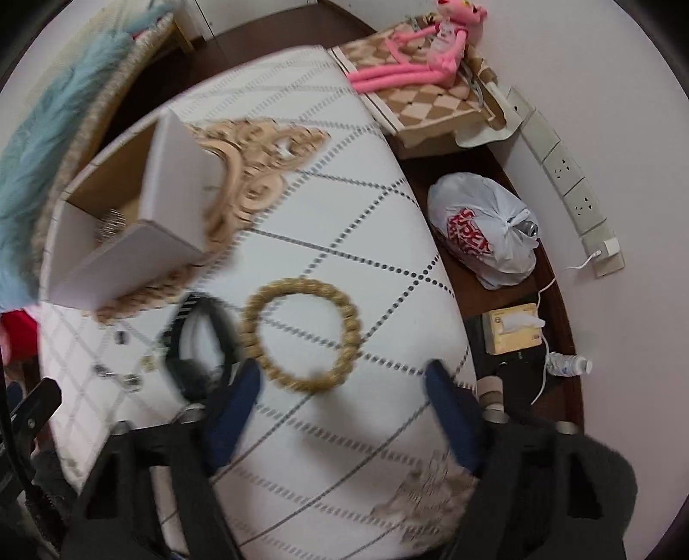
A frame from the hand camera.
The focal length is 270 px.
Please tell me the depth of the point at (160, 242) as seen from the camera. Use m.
I'd estimate 0.143 meters.
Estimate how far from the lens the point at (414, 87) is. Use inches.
I'd estimate 18.9 inches.
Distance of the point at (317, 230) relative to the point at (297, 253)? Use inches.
roughly 0.8 inches
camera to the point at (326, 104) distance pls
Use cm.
Estimated at 21.0 centimeters.
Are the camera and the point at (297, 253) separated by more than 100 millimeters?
yep
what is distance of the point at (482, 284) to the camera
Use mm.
574 millimeters.
